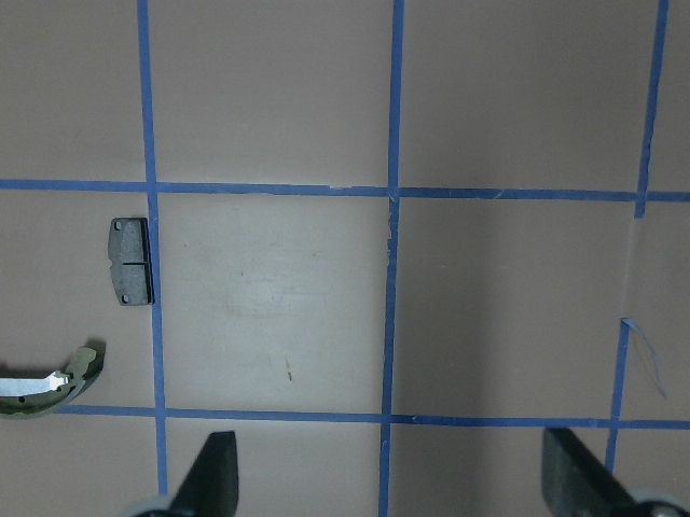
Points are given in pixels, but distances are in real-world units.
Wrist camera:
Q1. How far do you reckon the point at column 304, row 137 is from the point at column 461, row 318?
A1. 240 millimetres.

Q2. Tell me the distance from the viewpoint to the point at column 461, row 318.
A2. 511 millimetres.

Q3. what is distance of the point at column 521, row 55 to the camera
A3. 468 millimetres.

